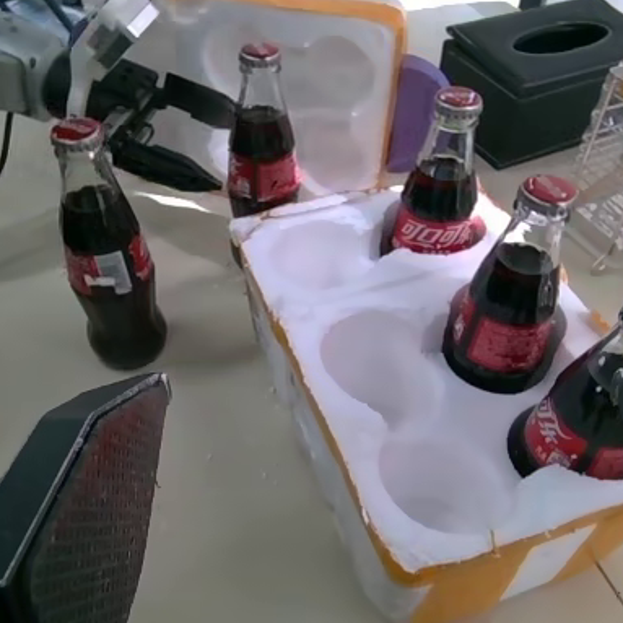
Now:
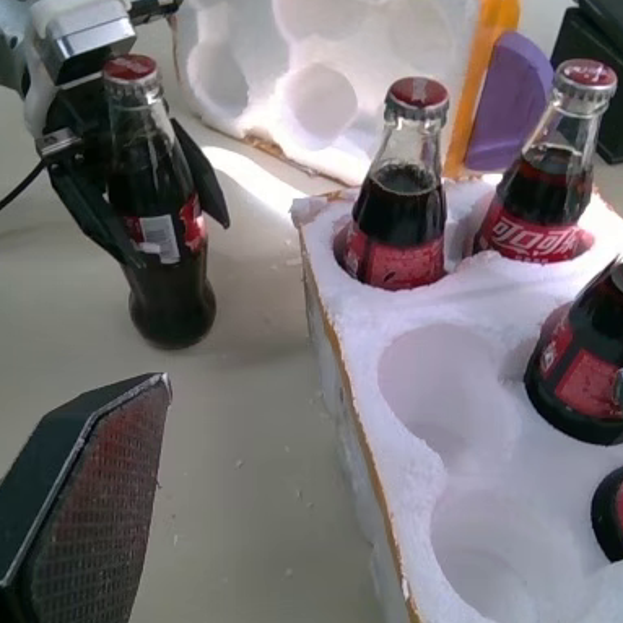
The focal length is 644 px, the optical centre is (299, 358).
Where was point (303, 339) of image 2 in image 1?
[250, 345]
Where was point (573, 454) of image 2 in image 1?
[488, 403]
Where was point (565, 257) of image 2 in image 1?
[463, 247]
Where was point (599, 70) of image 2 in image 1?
[467, 94]
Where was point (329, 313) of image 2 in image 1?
[274, 311]
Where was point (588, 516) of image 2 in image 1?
[505, 449]
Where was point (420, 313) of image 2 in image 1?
[350, 304]
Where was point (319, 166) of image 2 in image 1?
hidden
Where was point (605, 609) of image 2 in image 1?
[523, 511]
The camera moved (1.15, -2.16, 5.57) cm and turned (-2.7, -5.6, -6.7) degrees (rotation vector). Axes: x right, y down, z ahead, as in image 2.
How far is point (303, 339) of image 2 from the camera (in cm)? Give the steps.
In image 1: (250, 345)
Lens distortion: small
Corrected for the turn = (250, 345) rotated by (2.7, 5.6, 6.7) degrees = (316, 313)
Parallax in y = 313 - 339 = -26 px
Pixels from centre = 313 - 358 = -45 px
Depth = (focal length · move down - pixels from centre · move ahead) / parallax = (644 · (-2.16) - (-45) · 5.57) / (-26) = (-1391.04 - (-250.65)) / (-26) = -1140.39 / (-26) = 43.9 cm
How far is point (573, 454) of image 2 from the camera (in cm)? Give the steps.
In image 1: (488, 403)
Lens distortion: small
Corrected for the turn = (488, 403) rotated by (2.7, 5.6, 6.7) degrees = (553, 400)
Parallax in y = 400 - 454 = -54 px
Pixels from centre = 400 - 358 = 42 px
Depth = (focal length · move down - pixels from centre · move ahead) / parallax = (644 · (-2.16) - 42 · 5.57) / (-54) = (-1391.04 - 233.94) / (-54) = -1624.98 / (-54) = 30.1 cm
